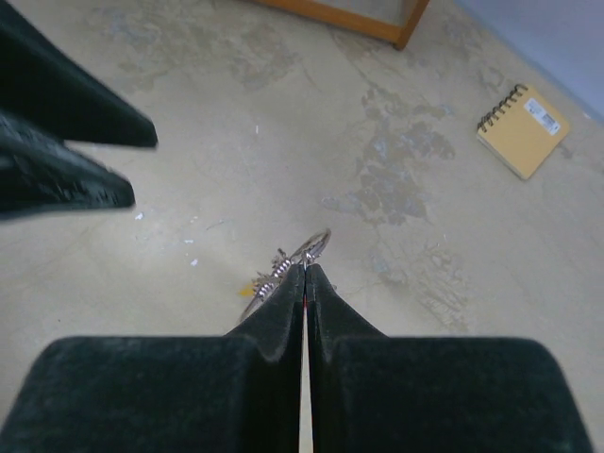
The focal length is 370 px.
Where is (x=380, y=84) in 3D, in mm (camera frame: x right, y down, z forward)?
(86, -175, 440)

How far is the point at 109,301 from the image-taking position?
340 millimetres

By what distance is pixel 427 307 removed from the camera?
0.38 metres

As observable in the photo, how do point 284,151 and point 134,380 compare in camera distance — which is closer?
point 134,380

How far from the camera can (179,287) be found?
0.35m

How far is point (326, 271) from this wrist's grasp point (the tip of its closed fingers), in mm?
227

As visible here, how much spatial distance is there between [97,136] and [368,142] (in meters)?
0.32

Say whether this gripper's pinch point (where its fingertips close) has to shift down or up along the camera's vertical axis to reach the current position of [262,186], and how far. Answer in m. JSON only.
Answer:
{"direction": "up", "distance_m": 0.063}

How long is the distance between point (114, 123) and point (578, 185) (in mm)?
501

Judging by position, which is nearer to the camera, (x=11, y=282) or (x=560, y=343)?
(x=11, y=282)

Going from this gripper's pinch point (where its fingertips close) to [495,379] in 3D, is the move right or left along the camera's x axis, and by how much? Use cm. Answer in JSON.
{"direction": "right", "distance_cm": 1.7}

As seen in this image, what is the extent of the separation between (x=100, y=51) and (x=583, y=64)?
58.7 centimetres

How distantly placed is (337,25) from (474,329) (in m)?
0.39

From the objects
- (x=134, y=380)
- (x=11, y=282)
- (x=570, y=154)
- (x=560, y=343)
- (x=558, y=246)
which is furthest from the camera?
(x=570, y=154)

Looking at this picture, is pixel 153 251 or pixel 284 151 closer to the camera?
pixel 153 251

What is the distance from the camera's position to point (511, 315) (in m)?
0.39

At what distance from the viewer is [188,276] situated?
0.35 m

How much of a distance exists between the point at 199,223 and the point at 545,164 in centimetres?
40.8

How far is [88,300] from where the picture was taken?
0.34 meters

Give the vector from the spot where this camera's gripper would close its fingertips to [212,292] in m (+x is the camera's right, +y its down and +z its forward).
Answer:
(-0.090, 0.042, 0.204)

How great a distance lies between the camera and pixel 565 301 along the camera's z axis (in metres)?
0.40

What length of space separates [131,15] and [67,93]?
365mm

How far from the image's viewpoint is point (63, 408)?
30 millimetres

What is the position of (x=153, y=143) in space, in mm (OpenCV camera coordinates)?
(-64, -36, 153)

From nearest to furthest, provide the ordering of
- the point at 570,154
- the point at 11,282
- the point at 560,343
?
the point at 11,282
the point at 560,343
the point at 570,154

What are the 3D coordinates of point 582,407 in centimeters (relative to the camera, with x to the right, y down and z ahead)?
(28.1, 18.0, 37.4)

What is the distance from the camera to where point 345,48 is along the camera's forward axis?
44.6 centimetres
